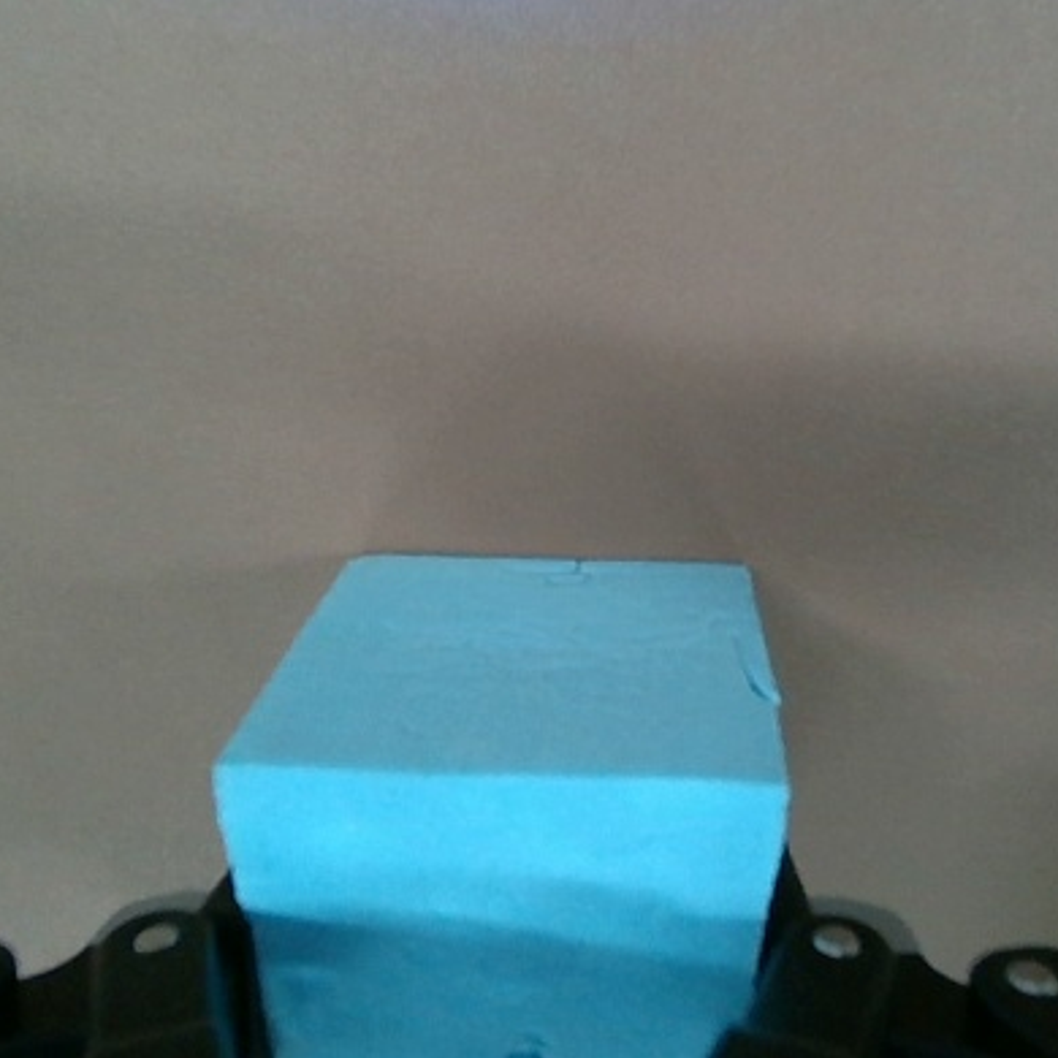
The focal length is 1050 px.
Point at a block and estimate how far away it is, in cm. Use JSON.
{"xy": [503, 790], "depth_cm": 11.0}
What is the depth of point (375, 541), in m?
0.165
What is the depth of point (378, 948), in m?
0.119
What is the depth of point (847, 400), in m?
0.154
